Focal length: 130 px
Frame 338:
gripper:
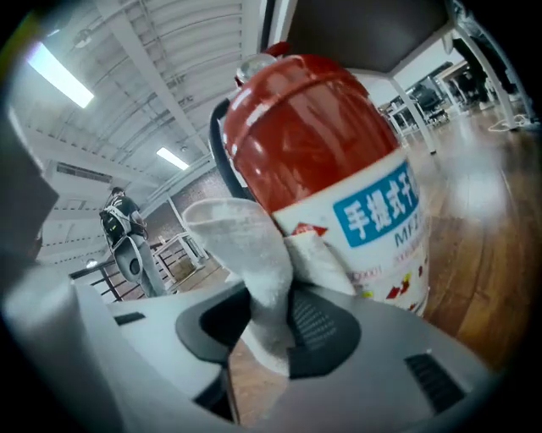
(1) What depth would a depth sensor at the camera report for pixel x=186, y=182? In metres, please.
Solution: 3.81
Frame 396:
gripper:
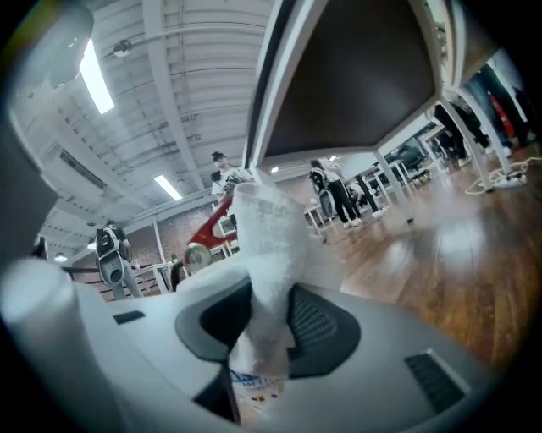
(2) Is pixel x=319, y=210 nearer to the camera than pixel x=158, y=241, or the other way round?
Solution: pixel x=158, y=241
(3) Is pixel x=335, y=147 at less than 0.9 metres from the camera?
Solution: Yes
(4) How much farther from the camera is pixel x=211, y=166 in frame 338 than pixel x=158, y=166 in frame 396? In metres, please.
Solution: 1.58
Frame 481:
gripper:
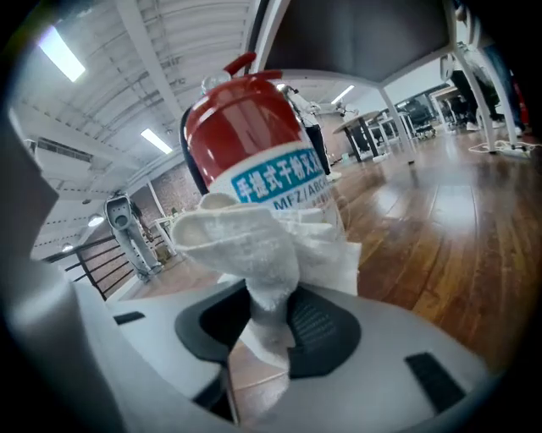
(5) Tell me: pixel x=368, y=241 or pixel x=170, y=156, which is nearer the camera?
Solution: pixel x=368, y=241
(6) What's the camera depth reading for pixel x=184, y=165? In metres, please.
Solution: 3.52
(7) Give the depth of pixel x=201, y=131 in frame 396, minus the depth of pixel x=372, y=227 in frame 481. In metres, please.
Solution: 1.85
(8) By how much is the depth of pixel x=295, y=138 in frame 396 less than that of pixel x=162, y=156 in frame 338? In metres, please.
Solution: 1.67
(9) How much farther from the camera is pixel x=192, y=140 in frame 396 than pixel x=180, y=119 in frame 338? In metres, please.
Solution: 0.47
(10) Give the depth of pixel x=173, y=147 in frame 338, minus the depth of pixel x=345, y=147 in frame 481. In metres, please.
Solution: -2.26
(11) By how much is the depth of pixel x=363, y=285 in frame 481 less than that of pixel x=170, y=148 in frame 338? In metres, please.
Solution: 2.40
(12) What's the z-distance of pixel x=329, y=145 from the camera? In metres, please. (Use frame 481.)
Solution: 4.67
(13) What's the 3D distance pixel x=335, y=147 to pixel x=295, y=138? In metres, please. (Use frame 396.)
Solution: 0.37
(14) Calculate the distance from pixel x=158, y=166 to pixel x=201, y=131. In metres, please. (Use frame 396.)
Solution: 1.39
